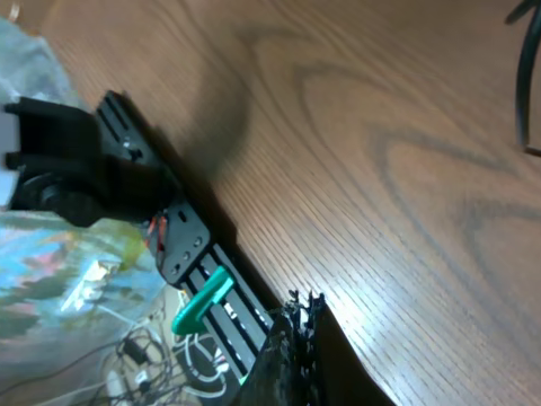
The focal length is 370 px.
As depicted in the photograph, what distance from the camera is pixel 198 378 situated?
356mm

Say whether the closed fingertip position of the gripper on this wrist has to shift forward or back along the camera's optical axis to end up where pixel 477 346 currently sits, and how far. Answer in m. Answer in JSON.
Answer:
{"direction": "forward", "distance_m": 0.140}

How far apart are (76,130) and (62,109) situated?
0.061 ft

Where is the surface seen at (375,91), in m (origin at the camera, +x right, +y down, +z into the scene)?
(0.091, -0.095, 0.309)

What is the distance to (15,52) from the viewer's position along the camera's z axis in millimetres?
744

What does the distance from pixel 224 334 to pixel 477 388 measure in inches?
7.87

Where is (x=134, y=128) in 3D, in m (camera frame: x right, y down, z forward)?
(-0.164, -0.091, 0.451)

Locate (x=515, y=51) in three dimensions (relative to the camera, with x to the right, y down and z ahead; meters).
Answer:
(0.178, -0.110, 0.253)

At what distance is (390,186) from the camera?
287 mm

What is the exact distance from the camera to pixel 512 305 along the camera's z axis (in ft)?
0.748

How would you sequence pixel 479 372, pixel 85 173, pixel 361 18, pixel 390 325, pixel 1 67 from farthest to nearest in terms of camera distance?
pixel 1 67
pixel 361 18
pixel 85 173
pixel 390 325
pixel 479 372

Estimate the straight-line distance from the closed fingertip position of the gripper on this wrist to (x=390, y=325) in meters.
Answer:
0.201

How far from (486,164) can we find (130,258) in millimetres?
350

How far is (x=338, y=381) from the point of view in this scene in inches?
2.45

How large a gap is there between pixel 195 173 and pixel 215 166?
0.029 metres

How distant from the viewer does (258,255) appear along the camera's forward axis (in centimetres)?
34.5

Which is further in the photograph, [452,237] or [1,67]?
[1,67]

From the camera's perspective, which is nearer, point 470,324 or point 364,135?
point 470,324

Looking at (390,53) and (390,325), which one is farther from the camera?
(390,53)

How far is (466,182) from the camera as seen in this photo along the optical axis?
0.257 metres

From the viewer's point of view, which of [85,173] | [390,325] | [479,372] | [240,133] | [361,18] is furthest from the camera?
[240,133]

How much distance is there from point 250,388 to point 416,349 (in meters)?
0.234

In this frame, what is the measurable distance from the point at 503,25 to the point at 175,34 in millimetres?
380

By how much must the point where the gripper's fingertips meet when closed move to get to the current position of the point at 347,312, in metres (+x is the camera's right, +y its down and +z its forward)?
(0.057, 0.053, 0.193)

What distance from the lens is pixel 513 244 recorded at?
0.234 metres

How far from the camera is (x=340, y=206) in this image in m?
0.308

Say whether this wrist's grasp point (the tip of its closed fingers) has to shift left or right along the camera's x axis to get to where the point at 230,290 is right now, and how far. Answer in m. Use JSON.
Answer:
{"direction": "left", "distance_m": 0.040}
